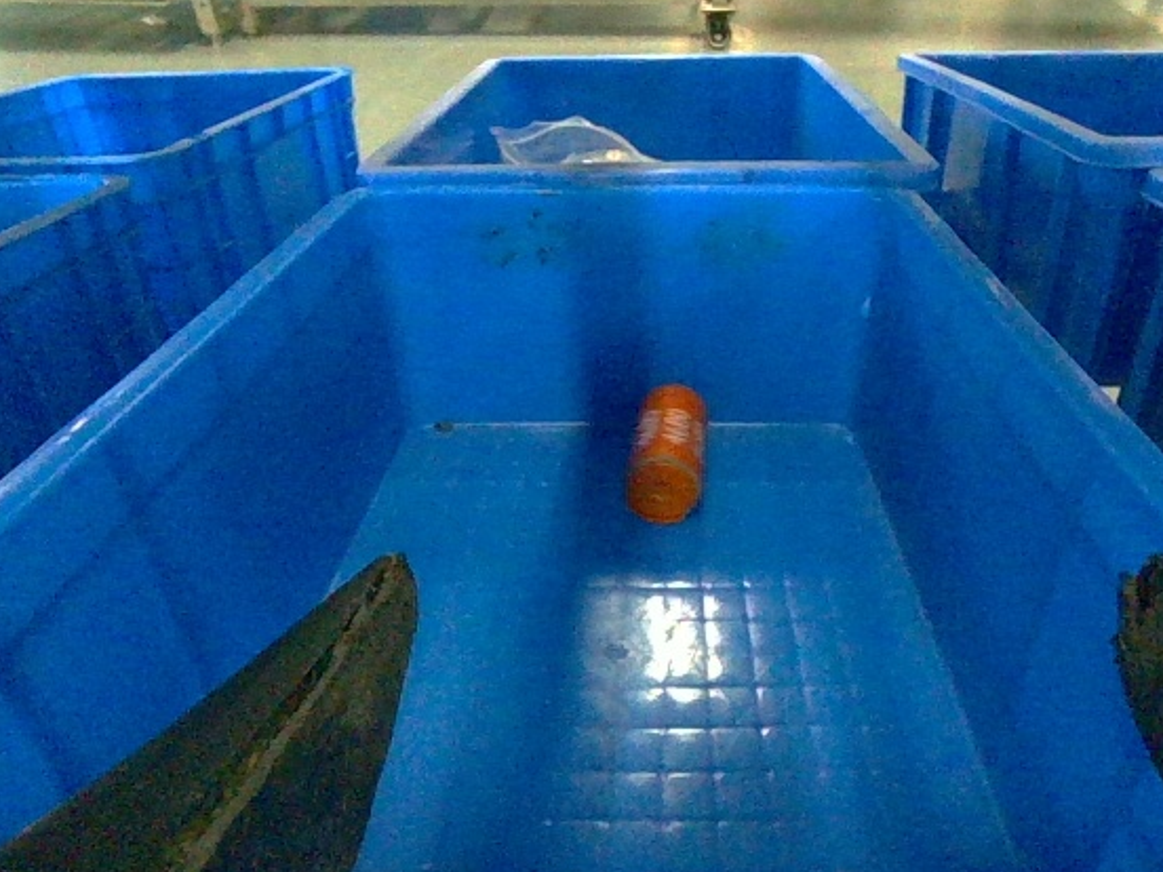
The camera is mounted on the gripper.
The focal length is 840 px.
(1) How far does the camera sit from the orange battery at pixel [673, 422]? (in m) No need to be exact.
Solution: 0.50m.
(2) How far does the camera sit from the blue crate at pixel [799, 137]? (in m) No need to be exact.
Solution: 0.86m.
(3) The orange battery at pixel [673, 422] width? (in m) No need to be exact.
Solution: 0.04m.
